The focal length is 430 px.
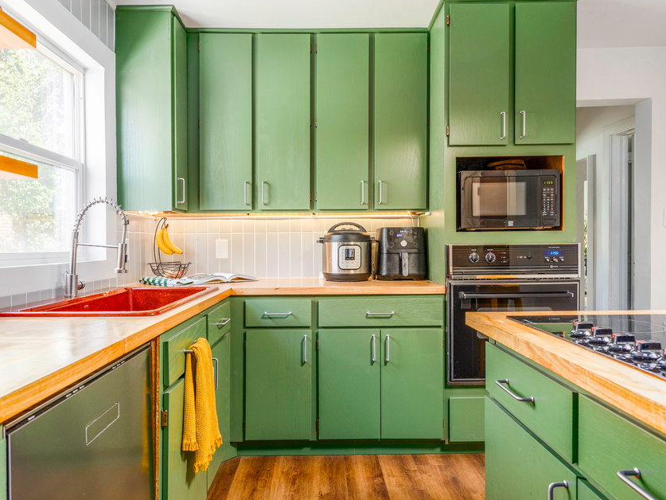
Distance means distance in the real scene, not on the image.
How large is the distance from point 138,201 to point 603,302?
3755mm

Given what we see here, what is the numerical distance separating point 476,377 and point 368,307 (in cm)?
68

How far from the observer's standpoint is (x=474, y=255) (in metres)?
2.23

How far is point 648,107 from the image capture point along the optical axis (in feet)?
9.17

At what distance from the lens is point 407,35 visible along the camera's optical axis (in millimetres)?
2524

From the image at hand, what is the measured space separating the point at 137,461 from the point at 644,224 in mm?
3197

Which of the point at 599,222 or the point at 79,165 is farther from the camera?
the point at 599,222

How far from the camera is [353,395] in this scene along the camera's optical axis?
7.30ft

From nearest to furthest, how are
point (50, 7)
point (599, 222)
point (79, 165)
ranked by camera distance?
1. point (50, 7)
2. point (79, 165)
3. point (599, 222)

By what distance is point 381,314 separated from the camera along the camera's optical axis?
2217 millimetres

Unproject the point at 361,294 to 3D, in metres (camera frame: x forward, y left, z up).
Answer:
(2.23, -0.15, -0.24)

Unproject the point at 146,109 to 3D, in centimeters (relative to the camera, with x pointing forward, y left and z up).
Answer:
(233, 101, 76)

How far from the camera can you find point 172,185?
2339mm

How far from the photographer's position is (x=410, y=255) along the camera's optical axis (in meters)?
2.55

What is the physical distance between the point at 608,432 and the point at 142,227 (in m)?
2.55

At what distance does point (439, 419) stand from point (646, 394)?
5.78 ft

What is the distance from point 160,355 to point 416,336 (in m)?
1.34

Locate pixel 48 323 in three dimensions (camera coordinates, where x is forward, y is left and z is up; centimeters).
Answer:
(122, 81, -21)

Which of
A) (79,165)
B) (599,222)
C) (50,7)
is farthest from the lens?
(599,222)

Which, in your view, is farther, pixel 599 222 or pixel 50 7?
pixel 599 222

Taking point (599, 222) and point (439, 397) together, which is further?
point (599, 222)

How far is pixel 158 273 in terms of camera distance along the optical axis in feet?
8.80

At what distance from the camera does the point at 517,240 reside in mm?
2237
